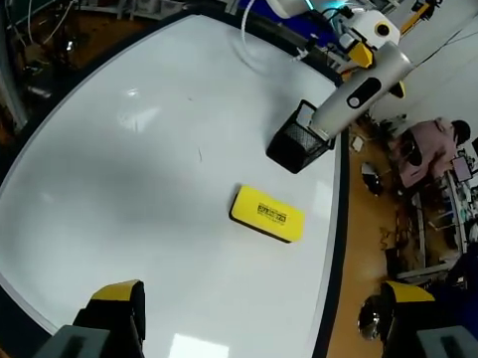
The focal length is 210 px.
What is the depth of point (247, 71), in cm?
45.6
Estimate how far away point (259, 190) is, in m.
0.338
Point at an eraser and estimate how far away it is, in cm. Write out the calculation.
Position in the image: (267, 214)
Endpoints: (234, 199), (303, 230)
Span in the image = sqrt((303 - 234)^2 + (230 - 199)^2) = 76 px
Real span ≈ 11.4 cm
Distance = focal length * real span / span in the image = 210 * 11.4 / 76 = 31.5 cm
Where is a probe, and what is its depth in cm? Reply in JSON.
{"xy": [367, 90], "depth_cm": 22.4}
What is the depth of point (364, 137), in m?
2.180
